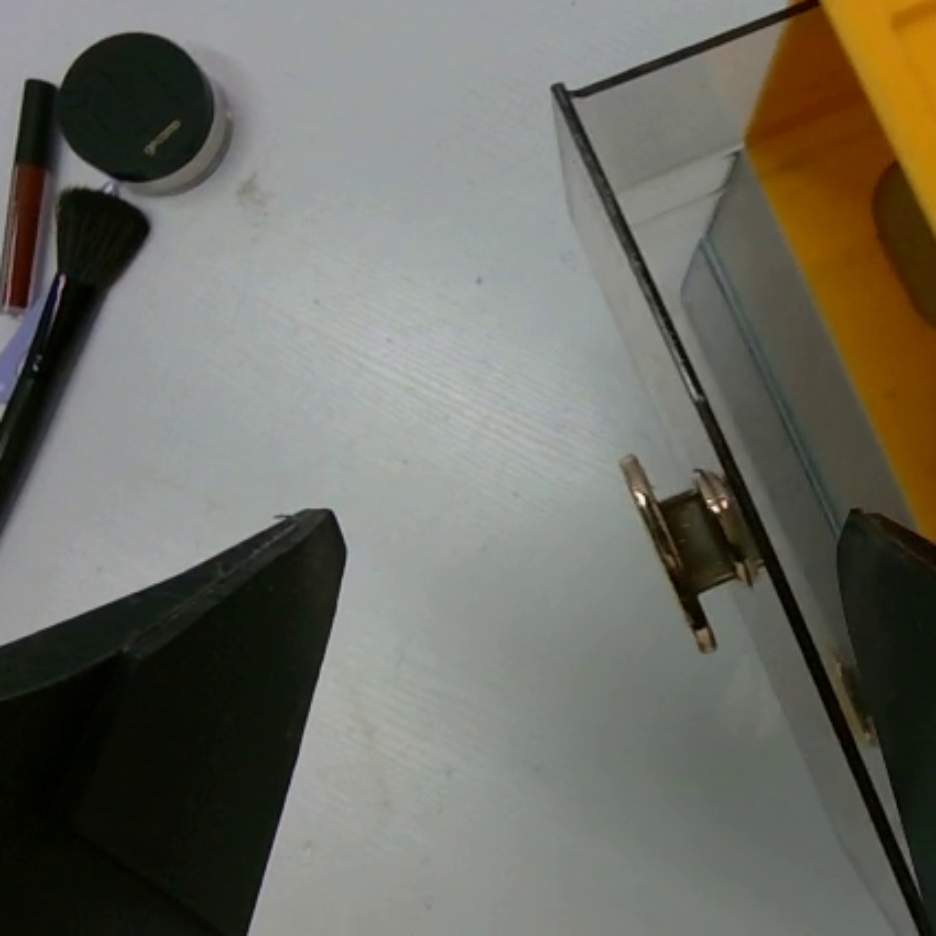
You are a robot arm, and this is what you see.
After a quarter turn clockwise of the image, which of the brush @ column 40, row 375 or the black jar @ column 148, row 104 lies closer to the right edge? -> the black jar
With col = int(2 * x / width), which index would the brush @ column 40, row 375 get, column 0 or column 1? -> column 0
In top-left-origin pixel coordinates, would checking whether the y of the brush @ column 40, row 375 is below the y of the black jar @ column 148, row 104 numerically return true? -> no
